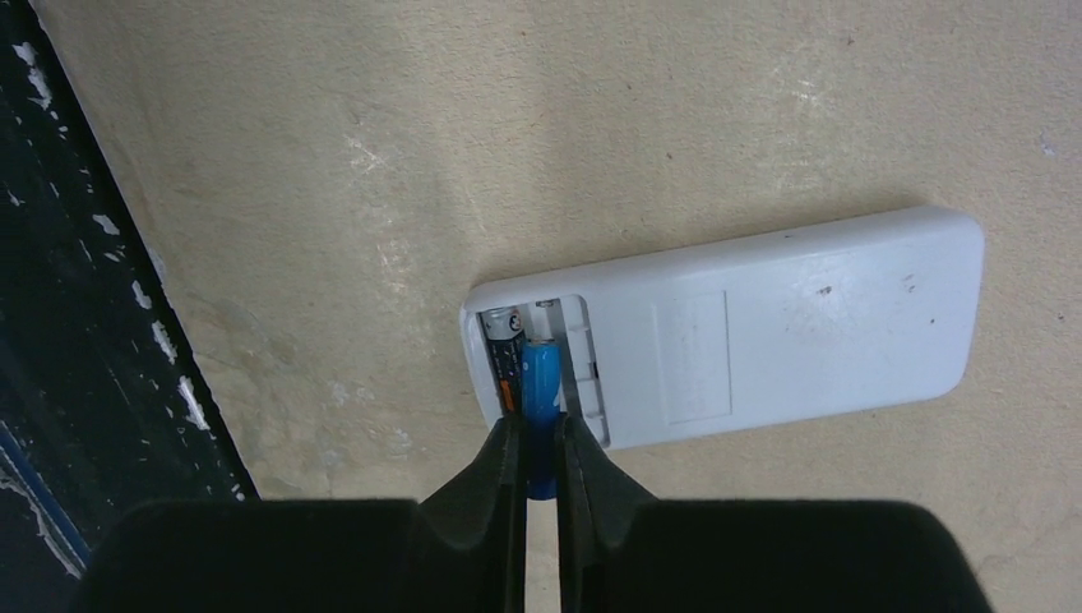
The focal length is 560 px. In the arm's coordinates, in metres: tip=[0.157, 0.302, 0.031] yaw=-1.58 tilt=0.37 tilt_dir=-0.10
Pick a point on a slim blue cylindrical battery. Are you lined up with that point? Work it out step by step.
Slim blue cylindrical battery: pixel (542, 350)
Spot straight below the gripper: (542, 372)
Gap right in the picture: about 0.000 m
Gap up in the picture: about 0.019 m
Picture right, in the arm's axes = (cos(yaw), sin(yaw)) = (cos(-1.58), sin(-1.58)) = (-0.009, -1.000)
Picture up, in the arm's axes = (-sin(yaw), cos(yaw)) = (1.000, -0.009)
Move = gap right * picture right + gap up * picture up = 0.000 * (-0.009, -1.000) + 0.019 * (1.000, -0.009) = (0.019, 0.000) m
Target = tip + move = (0.157, 0.302) + (0.019, 0.000) = (0.176, 0.302) m
Distance to move = sqrt(0.019^2 + 0.000^2) = 0.019 m
Lined up (within 0.02 m)? 0.019 < 0.02, so yes
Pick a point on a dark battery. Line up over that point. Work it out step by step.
Dark battery: pixel (502, 319)
Spot straight below the gripper: (542, 372)
Gap right in the picture: about -0.010 m
Gap up in the picture: about 0.023 m
Picture right, in the arm's axes = (cos(yaw), sin(yaw)) = (cos(-1.58), sin(-1.58)) = (-0.009, -1.000)
Picture up, in the arm's axes = (-sin(yaw), cos(yaw)) = (1.000, -0.009)
Move = gap right * picture right + gap up * picture up = -0.010 * (-0.009, -1.000) + 0.023 * (1.000, -0.009) = (0.023, 0.010) m
Target = tip + move = (0.157, 0.302) + (0.023, 0.010) = (0.180, 0.312) m
Distance to move = sqrt(0.023^2 + 0.010^2) = 0.025 m
Lined up before the move (within 0.02 m)? 0.025 >= 0.02, so no
